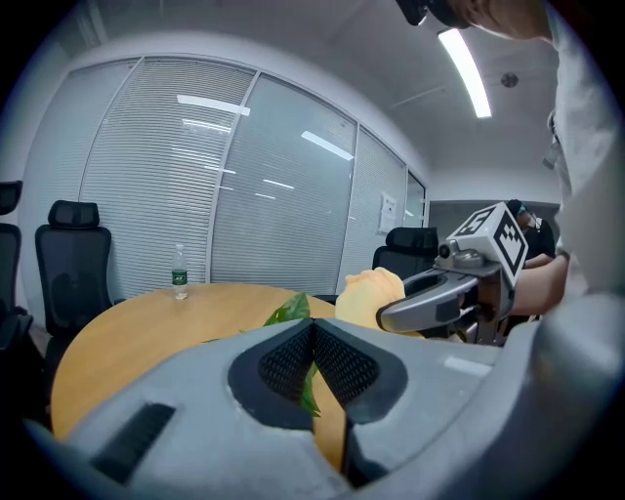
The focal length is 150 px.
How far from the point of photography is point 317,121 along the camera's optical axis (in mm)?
1107

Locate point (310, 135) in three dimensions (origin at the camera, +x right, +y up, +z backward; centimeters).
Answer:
(-3.6, 95.8, -108.8)

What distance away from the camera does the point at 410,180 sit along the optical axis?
7.105 ft

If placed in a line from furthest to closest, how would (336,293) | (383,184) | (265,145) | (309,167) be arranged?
(383,184)
(336,293)
(309,167)
(265,145)

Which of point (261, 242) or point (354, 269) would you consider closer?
point (261, 242)

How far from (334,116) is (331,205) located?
947 millimetres

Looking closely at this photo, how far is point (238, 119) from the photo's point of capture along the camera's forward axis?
2.579 ft

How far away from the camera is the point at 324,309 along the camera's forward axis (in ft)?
2.247

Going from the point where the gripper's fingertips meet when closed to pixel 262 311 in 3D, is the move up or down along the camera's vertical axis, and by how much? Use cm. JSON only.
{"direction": "down", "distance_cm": 21.1}

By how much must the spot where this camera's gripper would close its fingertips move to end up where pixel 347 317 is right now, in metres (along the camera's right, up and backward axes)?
(0.025, -0.019, -0.030)

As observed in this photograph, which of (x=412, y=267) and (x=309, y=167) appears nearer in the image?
(x=412, y=267)

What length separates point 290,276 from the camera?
1.145 m

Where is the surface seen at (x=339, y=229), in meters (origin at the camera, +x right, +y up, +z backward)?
(0.232, 0.167, -1.351)

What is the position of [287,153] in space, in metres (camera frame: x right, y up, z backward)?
(-0.204, 0.715, -1.013)

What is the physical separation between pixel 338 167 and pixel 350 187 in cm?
22.9

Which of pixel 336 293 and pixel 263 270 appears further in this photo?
pixel 336 293

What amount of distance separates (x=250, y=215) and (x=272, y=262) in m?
0.369

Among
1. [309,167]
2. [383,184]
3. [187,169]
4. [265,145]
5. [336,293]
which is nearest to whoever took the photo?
[187,169]

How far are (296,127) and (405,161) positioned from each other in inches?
72.72

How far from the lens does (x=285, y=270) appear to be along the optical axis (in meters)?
1.118

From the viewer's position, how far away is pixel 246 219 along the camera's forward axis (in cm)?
92.8

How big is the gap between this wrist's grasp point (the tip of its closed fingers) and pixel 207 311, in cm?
58.1

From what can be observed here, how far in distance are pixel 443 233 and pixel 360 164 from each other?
2595 millimetres

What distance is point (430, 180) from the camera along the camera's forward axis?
258.5 centimetres

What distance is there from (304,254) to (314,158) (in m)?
0.813

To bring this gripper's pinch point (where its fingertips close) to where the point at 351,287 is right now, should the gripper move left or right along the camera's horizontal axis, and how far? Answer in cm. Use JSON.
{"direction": "right", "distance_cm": 3.5}

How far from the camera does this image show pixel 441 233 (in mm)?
2583
